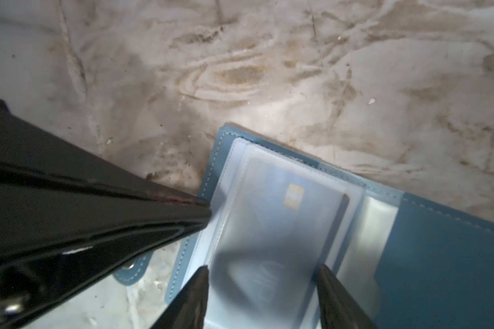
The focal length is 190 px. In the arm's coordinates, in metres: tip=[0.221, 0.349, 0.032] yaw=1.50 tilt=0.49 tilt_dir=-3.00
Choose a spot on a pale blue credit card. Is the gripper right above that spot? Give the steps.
Pale blue credit card: at (289, 211)
Spot straight below the gripper: (265, 271)
Offset right in the picture ≈ 0.013 m
Offset up in the picture ≈ 0.030 m
Picture right, in the arm's axes = (cos(yaw), sin(yaw)) = (cos(1.50), sin(1.50)) = (0.071, 0.997)
Picture up, in the arm's axes = (-sin(yaw), cos(yaw)) = (-0.997, 0.071)
Move = offset right × picture right + offset up × picture up = 0.013 × (0.071, 0.997) + 0.030 × (-0.997, 0.071) = (-0.029, 0.015) m
Target = tip + move = (0.221, 0.349) + (-0.029, 0.015) = (0.192, 0.364) m
Length of the move = √((-0.029)² + 0.015²) = 0.033 m
Lined up (within 0.02 m)? 0.033 ≥ 0.02, so no
